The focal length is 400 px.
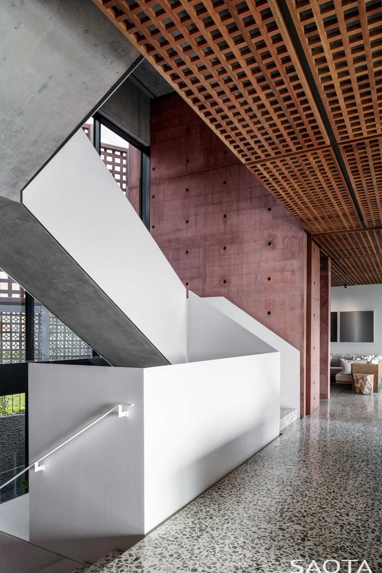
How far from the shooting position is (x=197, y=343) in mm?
6457

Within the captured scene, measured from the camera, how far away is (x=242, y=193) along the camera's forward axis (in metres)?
7.68

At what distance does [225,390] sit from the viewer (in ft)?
13.5

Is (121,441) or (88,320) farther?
(88,320)

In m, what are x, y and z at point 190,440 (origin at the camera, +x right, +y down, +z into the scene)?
(0.00, 1.32, 3.46)

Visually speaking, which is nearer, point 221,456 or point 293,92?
point 293,92

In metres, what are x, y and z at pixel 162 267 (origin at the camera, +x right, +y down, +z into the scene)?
(-0.33, -0.21, 4.56)

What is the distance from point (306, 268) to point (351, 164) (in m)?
3.10

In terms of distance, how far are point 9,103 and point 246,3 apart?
137cm

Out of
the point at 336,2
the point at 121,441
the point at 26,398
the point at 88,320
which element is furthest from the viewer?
the point at 26,398

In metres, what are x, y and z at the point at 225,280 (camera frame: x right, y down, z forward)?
(0.66, -0.12, 7.77)

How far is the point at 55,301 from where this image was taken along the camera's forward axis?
3.58 metres

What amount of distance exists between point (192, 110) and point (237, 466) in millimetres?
7026

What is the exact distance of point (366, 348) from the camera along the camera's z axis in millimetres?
13891

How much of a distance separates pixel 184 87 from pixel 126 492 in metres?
3.01

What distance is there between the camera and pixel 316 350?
7781mm

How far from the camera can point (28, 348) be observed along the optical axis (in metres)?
5.46

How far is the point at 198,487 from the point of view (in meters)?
3.54

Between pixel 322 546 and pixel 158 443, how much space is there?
1290 millimetres

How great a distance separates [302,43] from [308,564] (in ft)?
10.3

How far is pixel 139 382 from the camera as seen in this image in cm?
292

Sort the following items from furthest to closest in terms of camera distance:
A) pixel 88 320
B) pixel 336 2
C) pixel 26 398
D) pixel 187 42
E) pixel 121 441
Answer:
pixel 26 398
pixel 88 320
pixel 121 441
pixel 187 42
pixel 336 2

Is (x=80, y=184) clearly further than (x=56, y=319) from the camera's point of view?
No
